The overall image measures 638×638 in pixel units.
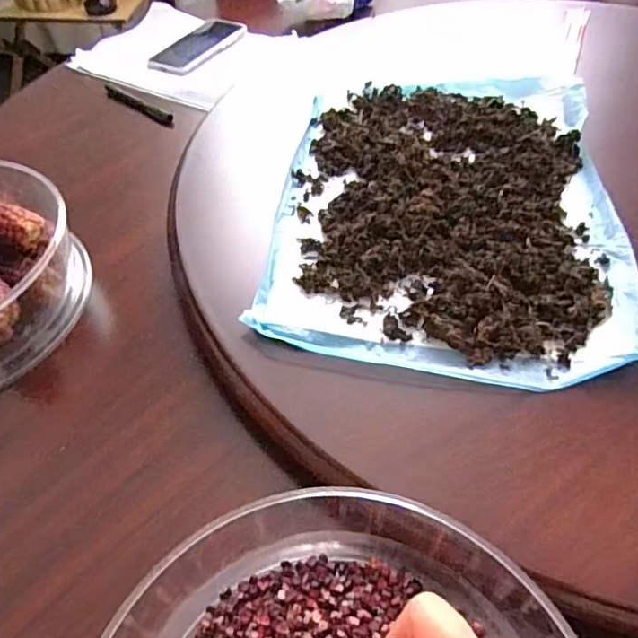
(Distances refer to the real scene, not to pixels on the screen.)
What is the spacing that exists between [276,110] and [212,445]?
1.335ft

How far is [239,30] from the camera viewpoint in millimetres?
841

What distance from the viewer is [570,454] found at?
381 millimetres

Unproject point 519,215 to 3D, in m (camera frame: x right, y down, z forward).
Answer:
(0.178, -0.092, 0.508)

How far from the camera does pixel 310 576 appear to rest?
13.91 inches

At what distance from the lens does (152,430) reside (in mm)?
434

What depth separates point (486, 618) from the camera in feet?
1.118

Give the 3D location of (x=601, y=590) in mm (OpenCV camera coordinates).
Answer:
(161, 155, 327)

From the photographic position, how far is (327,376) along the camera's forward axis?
0.416 m

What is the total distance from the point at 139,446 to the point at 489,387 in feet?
0.862

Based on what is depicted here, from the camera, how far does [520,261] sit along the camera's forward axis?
462 millimetres

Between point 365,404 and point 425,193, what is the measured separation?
225mm

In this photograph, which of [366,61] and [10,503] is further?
[366,61]

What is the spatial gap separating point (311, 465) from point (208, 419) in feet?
0.334

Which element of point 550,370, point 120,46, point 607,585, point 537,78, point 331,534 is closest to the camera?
point 607,585

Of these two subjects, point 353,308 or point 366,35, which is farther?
point 366,35

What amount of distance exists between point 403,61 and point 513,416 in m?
0.505

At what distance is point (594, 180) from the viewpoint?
1.820ft

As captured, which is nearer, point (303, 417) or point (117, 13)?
point (303, 417)

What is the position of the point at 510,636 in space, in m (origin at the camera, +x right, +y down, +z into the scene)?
(0.111, 0.184, 0.333)

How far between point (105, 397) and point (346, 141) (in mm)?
350

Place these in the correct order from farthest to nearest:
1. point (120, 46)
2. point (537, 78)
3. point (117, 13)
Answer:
point (117, 13), point (120, 46), point (537, 78)

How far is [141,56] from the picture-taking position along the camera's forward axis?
2.666ft
